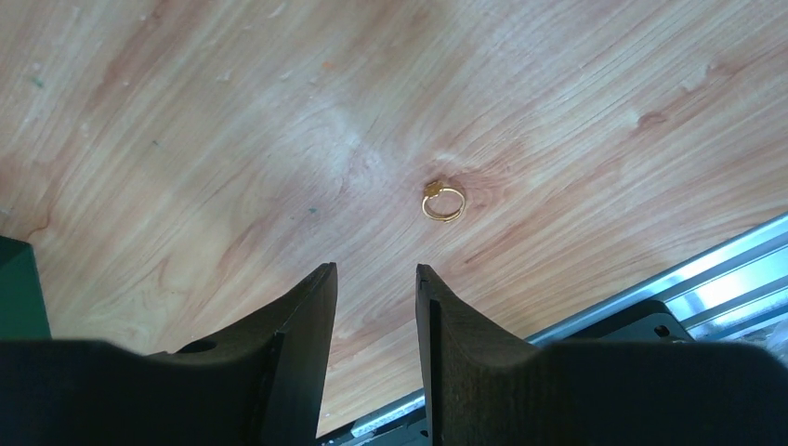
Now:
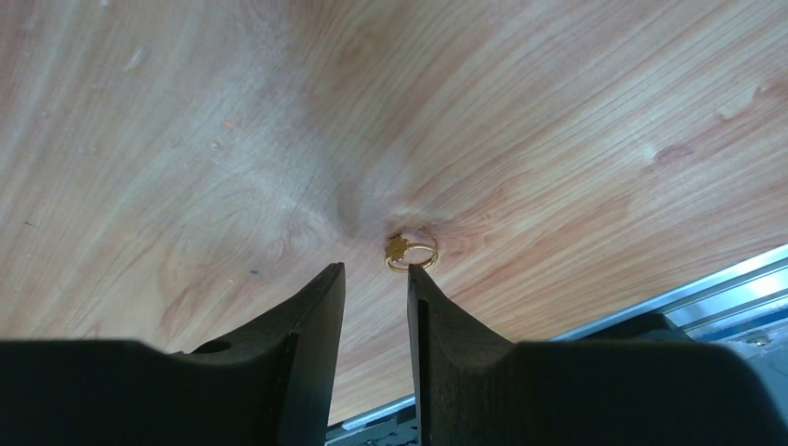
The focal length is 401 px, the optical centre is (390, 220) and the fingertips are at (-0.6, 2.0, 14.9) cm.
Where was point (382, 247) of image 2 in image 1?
[421, 193]
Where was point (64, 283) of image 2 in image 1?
[158, 206]
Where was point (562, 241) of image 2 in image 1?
[568, 201]
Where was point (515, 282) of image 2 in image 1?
[528, 244]
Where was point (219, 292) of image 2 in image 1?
[278, 230]
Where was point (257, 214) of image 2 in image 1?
[329, 148]
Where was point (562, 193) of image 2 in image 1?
[567, 151]
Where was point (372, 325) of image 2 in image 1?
[401, 284]
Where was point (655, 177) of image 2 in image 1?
[640, 141]
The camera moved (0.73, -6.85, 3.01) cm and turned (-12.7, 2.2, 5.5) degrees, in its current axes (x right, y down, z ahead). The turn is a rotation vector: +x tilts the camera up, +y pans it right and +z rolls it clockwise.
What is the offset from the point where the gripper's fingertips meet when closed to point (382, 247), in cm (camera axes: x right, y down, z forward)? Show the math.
Match in image 1: (421, 193)
Lens distortion: small
With the camera's turn undone = (421, 193) rotated by (12.7, -2.2, -5.5) degrees = (399, 99)
Disparity in y = 99 - 247 = -148 px
Pixels from centre = 99 - 220 = -121 px
Depth = (focal length * move down - pixels from centre * move ahead) / disparity = (401 * (-6.85) - (-121) * 3.01) / (-148) = (-2746.85 - (-364.21)) / (-148) = -2382.64 / (-148) = 16.1 cm
Right of the camera = (x - centre x) * depth / focal length = (382 - 390) * 16.1 / 401 = -0.3 cm
Down from the camera = (y - centre y) * depth / focal length = (247 - 220) * 16.1 / 401 = 1.1 cm
From the fingertips = (right, down, depth) - fingertips = (-0.3, 1.1, 16.1) - (-0.6, 2.0, 14.9) = (0.3, -0.9, 1.2) cm
Between the fingers? maybe
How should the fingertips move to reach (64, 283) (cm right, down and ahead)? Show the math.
Match in image 1: (158, 206)
Lens distortion: small
With the camera's turn undone = (158, 206) rotated by (12.7, -2.2, -5.5) degrees = (126, 138)
Disparity in y = 138 - 283 = -145 px
Pixels from centre = 138 - 220 = -82 px
Depth = (focal length * move down - pixels from centre * move ahead) / disparity = (401 * (-6.85) - (-82) * 3.01) / (-145) = (-2746.85 - (-246.82)) / (-145) = -2500.03 / (-145) = 17.2 cm
Right of the camera ~ -14.2 cm
Down from the camera ~ 2.8 cm
From the fingertips = (right, down, depth) - fingertips = (-14.2, 2.8, 17.2) - (-0.6, 2.0, 14.9) = (-13.6, 0.8, 2.3) cm
Between the fingers? no
